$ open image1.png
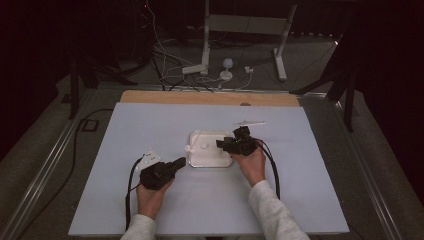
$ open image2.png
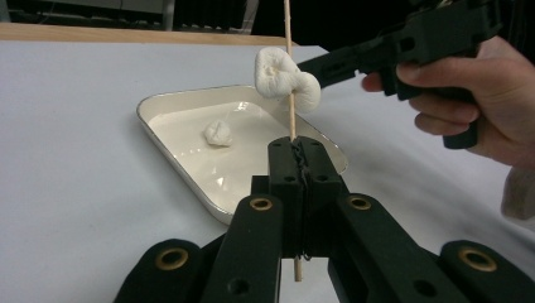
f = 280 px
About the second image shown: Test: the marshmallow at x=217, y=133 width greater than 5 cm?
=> No
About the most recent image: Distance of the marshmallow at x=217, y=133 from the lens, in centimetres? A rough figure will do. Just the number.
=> 23
